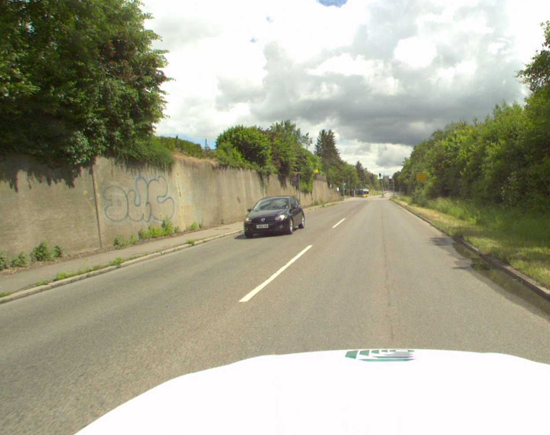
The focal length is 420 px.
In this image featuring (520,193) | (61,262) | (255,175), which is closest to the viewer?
(61,262)

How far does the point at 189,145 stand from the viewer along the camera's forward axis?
23115 mm

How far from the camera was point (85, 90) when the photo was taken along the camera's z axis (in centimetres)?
1238

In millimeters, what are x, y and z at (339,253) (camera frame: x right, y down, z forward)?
(1647, 874, 10362)

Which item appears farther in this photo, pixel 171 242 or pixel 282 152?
pixel 282 152

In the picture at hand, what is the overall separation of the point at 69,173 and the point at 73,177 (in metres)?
0.17

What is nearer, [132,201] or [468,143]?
[132,201]

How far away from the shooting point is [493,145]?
2204cm

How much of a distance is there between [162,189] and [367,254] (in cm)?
1074

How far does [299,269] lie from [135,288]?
2849mm

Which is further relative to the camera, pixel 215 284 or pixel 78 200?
pixel 78 200

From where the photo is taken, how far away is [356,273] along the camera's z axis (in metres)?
7.88

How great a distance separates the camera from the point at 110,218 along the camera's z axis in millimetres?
15093

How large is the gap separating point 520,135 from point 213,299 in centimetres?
1481

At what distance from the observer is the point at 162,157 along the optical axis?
59.9ft

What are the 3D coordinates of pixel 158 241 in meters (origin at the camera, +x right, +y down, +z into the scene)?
(-3.86, 0.80, 16.44)

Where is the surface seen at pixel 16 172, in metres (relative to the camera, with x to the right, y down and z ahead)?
(-5.94, -1.13, 11.89)

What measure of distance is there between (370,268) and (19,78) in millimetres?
8843

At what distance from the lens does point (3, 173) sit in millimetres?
11534

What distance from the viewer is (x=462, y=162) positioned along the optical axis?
1172 inches

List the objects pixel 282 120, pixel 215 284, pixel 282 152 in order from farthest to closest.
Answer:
pixel 282 120 > pixel 282 152 > pixel 215 284

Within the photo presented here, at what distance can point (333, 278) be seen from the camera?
7.51m

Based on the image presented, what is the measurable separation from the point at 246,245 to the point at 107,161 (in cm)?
535
